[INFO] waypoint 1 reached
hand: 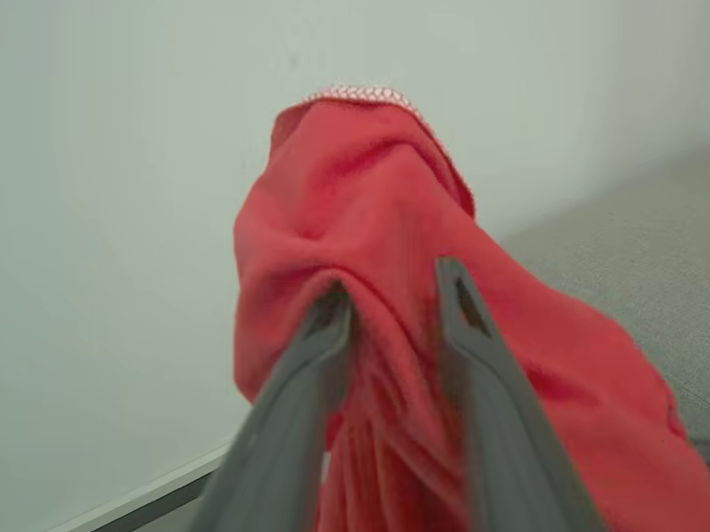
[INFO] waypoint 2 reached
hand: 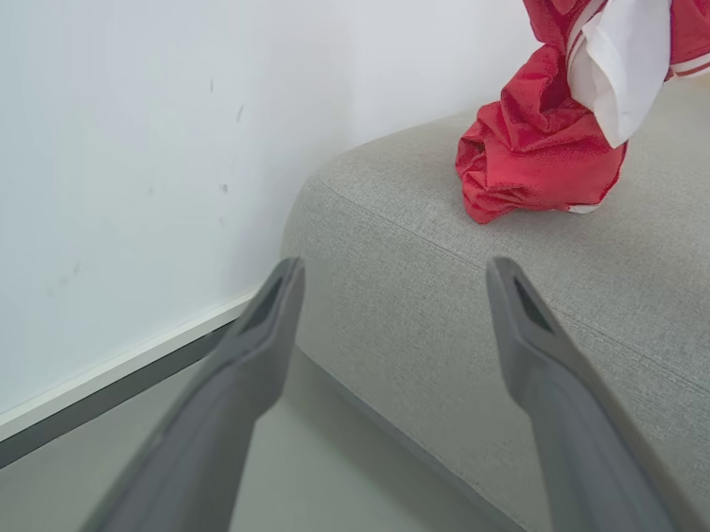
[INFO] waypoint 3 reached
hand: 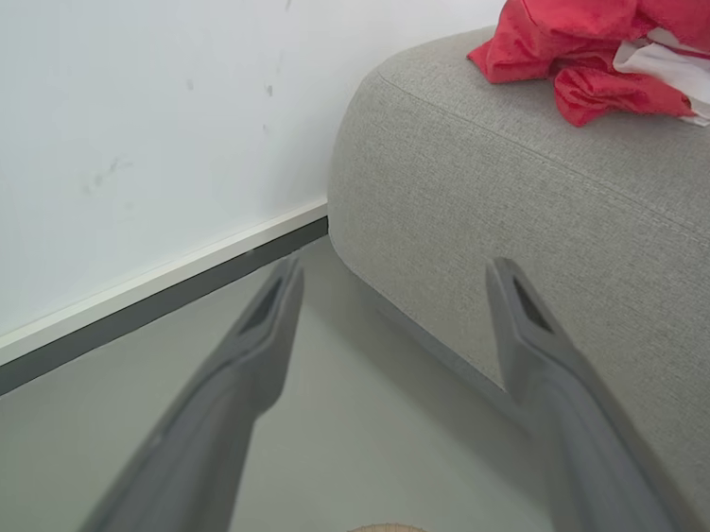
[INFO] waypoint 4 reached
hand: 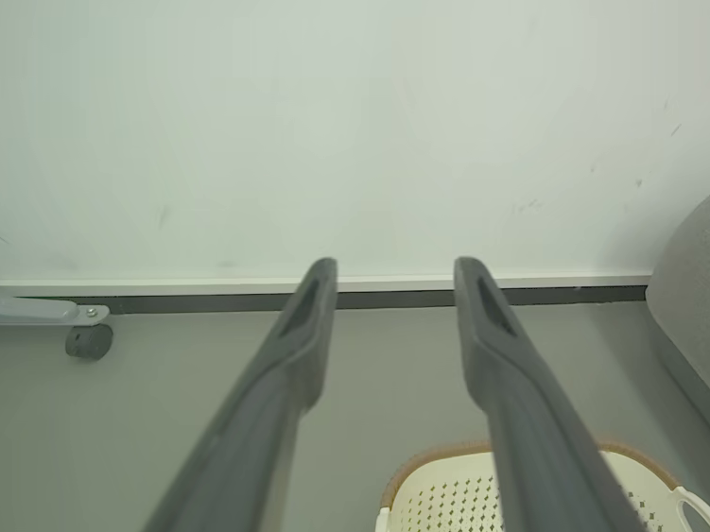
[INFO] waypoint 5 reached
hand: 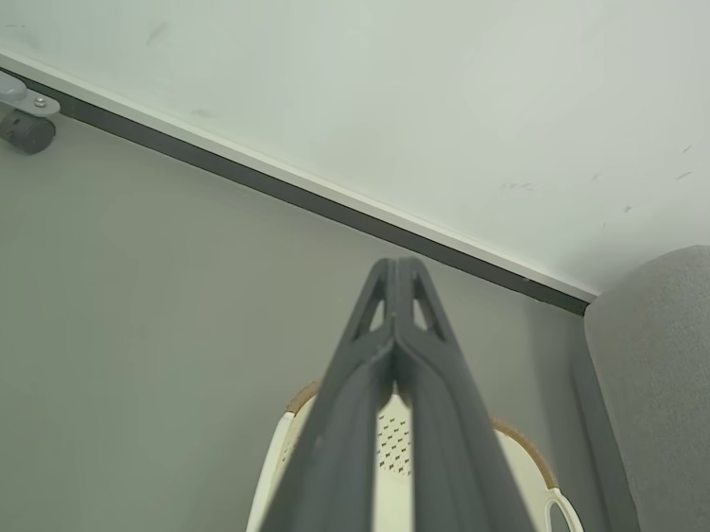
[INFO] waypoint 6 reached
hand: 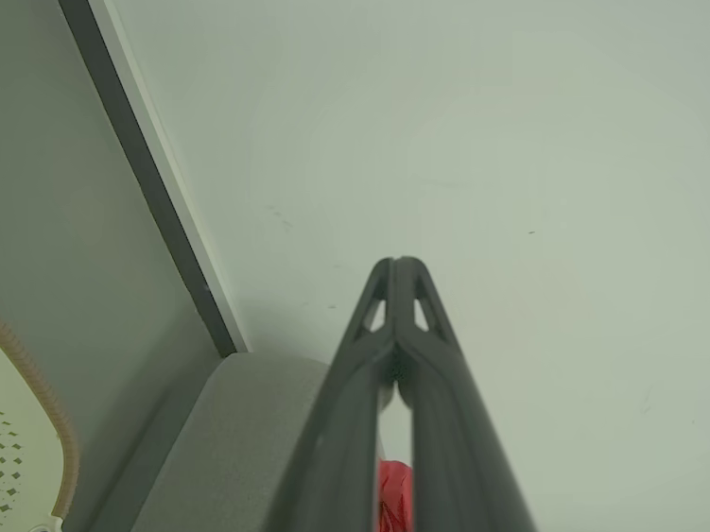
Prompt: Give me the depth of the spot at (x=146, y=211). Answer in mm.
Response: 753 millimetres

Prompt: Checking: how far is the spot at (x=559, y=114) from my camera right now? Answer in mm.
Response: 537 millimetres

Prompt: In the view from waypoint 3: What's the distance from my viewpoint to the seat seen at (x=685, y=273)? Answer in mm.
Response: 280 millimetres

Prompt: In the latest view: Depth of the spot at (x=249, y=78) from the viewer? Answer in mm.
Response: 581 millimetres

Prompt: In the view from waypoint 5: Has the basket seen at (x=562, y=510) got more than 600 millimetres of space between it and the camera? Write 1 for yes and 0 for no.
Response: 0

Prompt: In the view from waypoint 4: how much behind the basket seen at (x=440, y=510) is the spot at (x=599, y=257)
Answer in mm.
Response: 298 millimetres

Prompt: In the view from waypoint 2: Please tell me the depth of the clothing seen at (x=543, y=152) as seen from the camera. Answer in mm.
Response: 379 millimetres

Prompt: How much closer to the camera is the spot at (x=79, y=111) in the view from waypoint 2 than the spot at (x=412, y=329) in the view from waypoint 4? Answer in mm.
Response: 344 millimetres

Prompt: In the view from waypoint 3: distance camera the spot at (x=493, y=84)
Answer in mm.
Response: 383 millimetres

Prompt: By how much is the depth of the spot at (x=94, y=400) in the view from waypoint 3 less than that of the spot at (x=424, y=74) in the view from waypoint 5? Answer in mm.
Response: 107 millimetres

